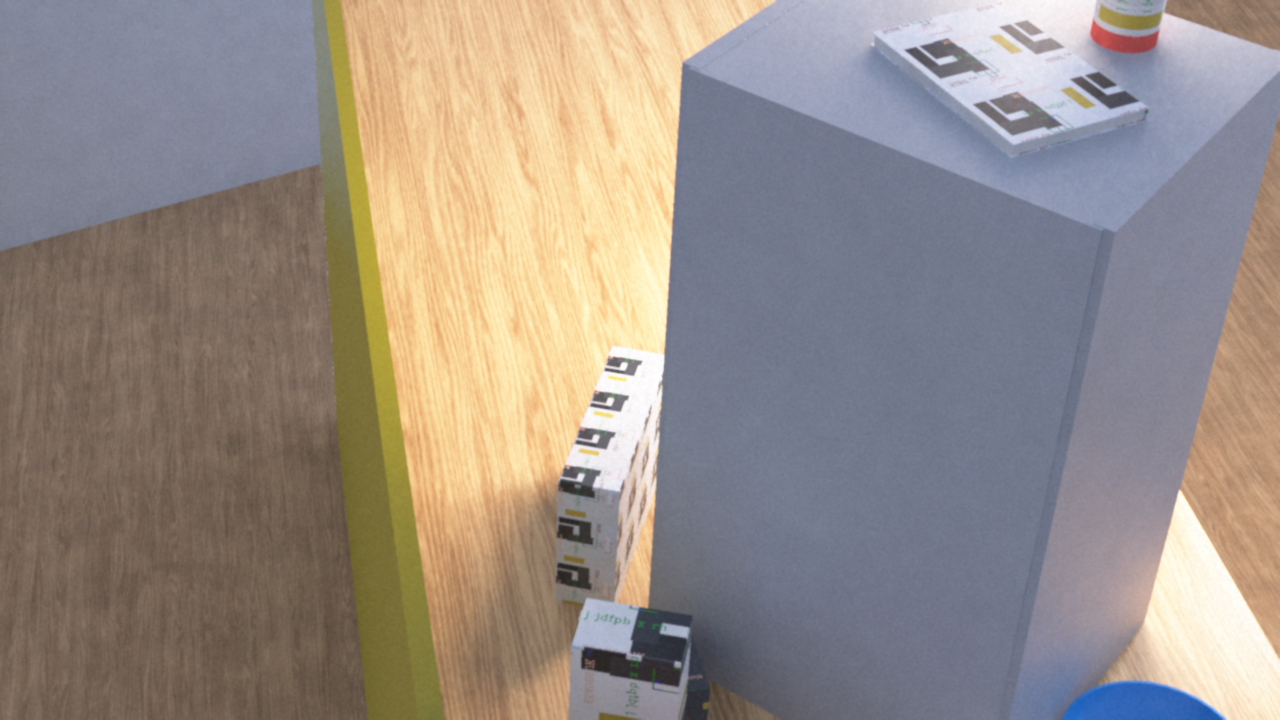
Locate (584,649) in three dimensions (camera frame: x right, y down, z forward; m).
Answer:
(-0.046, 0.238, 1.714)

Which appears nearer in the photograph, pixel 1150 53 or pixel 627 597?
pixel 1150 53

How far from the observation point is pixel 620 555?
1.963m

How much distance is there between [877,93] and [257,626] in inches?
73.58

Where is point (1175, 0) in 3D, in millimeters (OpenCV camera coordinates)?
(1268, -851, 4931)

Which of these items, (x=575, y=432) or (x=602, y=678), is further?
(x=575, y=432)

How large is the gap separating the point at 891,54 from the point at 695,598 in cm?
54.8

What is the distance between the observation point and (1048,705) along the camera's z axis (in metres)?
1.809

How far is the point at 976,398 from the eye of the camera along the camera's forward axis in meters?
1.562

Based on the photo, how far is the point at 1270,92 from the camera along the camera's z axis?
161.5 cm

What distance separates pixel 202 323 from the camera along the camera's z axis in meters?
3.757

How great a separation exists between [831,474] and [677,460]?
163 mm

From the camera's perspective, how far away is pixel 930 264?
1.527 m

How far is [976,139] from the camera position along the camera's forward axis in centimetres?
151.1

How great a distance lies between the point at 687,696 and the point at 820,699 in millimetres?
120

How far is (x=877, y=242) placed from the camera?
1547 mm

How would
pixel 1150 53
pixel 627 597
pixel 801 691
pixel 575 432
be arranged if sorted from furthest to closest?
pixel 575 432 > pixel 627 597 > pixel 801 691 > pixel 1150 53
